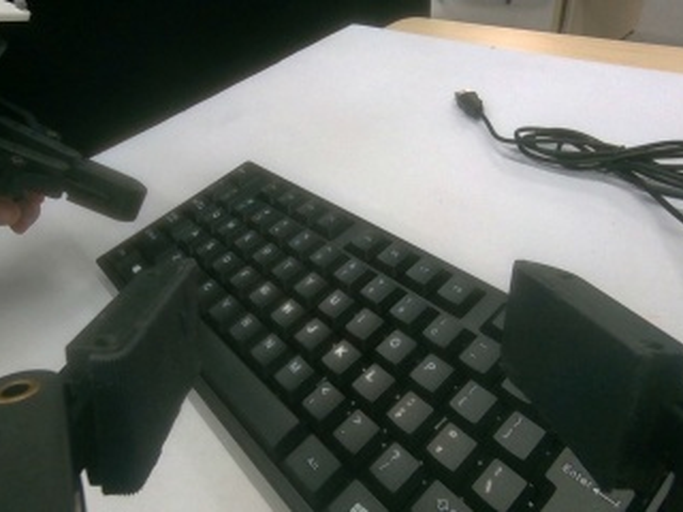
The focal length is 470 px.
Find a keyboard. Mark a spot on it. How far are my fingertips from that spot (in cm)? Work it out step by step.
Where the fingertips would meet: at (345, 283), depth ≈ 11.2 cm
Keyboard: at (355, 389), depth ≈ 18.6 cm
Ahead = object depth − fingertip depth = 18.6 − 11.2 = 7.4 cm
Right of the fingertips ≈ 1.0 cm
Down from the fingertips ≈ 4.7 cm
Total distance = √(ahead² + right² + down²) = √(7.4² + 1.0² + 4.7²) = 8.8 cm
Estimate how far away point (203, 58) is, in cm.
56.1
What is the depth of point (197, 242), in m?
0.279
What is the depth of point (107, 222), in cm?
35.2
